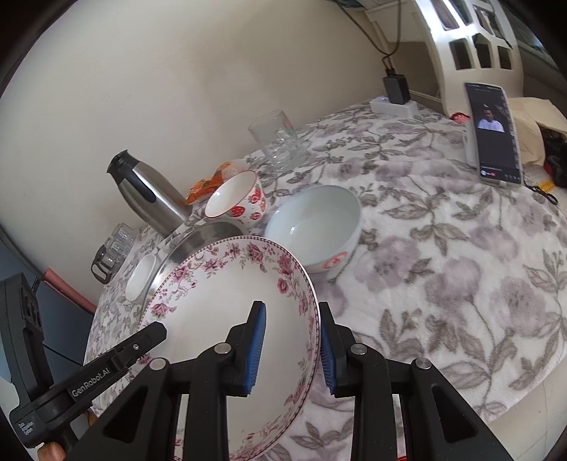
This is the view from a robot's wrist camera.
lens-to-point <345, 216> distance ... 24.2cm
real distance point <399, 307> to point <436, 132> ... 33.7cm
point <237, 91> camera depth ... 49.3cm
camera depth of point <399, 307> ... 18.4cm
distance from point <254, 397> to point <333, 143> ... 44.6cm
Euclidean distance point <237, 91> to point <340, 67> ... 30.9cm
